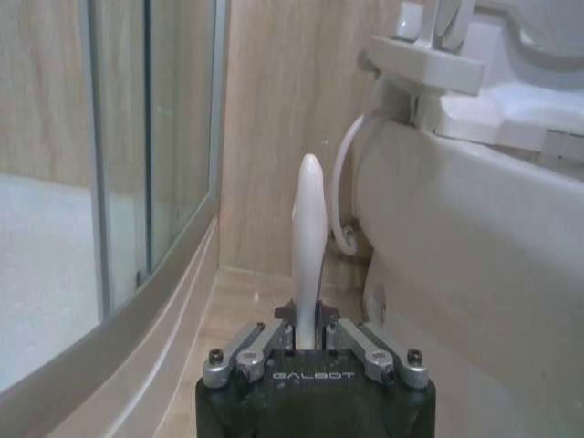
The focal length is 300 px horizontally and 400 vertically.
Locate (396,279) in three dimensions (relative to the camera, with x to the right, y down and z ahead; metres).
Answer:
(0.233, 0.095, 0.669)

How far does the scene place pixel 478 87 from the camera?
1.014 ft

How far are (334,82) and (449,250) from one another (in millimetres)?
517

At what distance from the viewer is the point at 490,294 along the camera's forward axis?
33.8 centimetres

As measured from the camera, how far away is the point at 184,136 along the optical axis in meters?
0.695

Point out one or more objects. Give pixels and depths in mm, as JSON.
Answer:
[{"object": "toilet brush", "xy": [308, 239], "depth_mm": 175}]

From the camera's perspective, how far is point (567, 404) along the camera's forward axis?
28.2 cm

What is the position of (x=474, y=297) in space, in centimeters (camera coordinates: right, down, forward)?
(22.2, 6.8, 36.0)

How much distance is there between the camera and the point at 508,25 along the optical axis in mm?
446

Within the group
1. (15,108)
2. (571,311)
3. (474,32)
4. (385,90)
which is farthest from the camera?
(15,108)

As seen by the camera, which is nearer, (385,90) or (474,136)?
(474,136)

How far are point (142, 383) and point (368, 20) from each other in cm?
78.5

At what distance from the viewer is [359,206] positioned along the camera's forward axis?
27.05 inches

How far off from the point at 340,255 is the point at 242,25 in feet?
1.809

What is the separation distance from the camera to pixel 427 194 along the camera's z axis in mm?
423

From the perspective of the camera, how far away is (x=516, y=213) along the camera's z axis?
306 millimetres

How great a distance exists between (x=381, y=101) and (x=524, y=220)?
13.53 inches

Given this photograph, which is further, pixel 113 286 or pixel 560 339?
pixel 113 286
